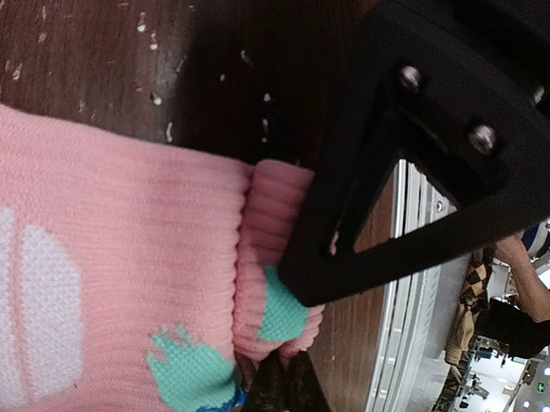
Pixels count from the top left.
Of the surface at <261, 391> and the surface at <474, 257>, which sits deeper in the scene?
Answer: The surface at <474, 257>.
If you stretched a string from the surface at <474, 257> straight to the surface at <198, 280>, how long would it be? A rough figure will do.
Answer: 55 cm
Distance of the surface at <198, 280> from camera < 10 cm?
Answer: Yes.
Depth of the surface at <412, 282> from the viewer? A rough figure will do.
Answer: I'd estimate 22 cm.
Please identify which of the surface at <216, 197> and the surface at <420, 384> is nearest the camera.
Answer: Looks like the surface at <216, 197>.
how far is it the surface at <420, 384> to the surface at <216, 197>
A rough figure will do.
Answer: They're about 43 cm apart.
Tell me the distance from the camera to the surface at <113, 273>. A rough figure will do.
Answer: 5 cm from the camera.
